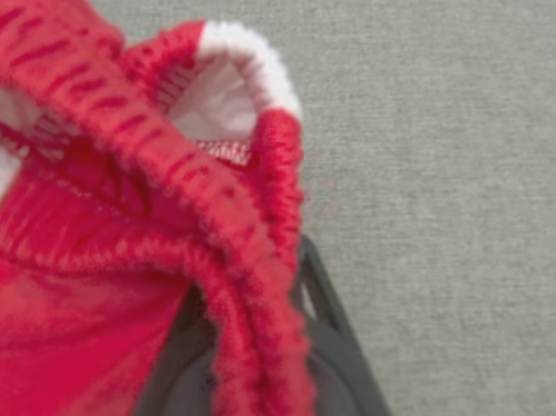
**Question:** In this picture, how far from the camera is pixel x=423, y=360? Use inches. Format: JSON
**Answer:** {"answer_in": 5.7}

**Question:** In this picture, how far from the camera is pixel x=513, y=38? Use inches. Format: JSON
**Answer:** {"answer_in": 7.6}

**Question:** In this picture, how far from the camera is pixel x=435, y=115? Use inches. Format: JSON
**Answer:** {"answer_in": 7.0}

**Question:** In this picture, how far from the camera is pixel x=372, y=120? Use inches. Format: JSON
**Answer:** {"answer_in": 6.9}

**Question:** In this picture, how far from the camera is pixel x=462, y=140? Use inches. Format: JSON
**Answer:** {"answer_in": 6.8}

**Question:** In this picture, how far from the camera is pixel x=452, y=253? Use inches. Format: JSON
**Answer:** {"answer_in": 6.2}

